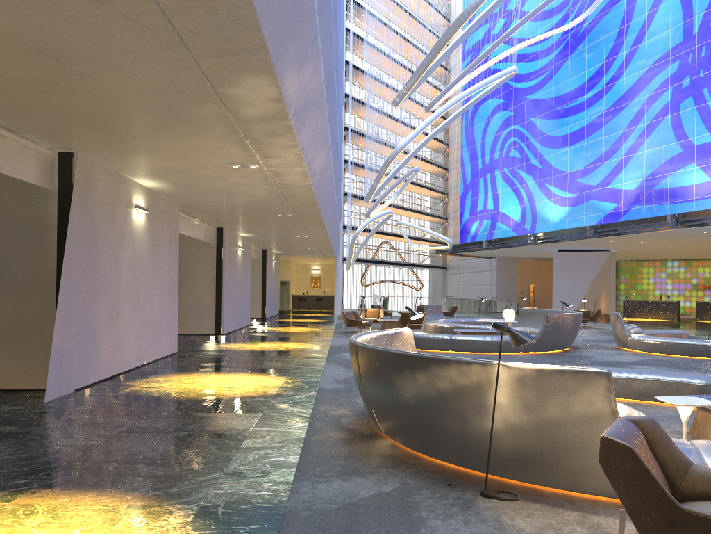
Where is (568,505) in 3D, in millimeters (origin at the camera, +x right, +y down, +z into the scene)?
(1517, 1545, 4386)

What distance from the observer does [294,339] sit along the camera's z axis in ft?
60.2

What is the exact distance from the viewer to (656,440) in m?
3.71

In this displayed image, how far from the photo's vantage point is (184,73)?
558cm

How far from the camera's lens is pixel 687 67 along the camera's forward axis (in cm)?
2626

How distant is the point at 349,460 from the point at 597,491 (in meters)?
2.06

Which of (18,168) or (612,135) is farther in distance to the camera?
(612,135)

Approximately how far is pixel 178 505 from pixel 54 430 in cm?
289

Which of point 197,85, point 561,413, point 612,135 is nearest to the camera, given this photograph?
point 561,413

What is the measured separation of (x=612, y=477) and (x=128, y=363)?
9497mm

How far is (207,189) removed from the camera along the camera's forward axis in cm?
1217

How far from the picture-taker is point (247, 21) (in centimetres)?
448

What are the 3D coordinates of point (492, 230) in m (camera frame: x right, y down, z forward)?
(9.20, -3.86, 41.28)

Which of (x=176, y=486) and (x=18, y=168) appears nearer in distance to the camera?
(x=176, y=486)

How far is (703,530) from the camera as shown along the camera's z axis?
2926 millimetres

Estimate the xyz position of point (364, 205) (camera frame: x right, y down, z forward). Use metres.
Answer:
(0.82, -7.22, 53.86)

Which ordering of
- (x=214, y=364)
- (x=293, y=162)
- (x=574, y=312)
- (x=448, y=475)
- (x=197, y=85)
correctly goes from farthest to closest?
(x=574, y=312) → (x=214, y=364) → (x=293, y=162) → (x=197, y=85) → (x=448, y=475)

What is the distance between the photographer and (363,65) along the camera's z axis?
50.6m

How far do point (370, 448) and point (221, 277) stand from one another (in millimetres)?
14559

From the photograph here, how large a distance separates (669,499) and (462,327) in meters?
16.8

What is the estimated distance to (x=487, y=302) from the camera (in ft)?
172

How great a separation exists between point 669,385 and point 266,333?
14394mm
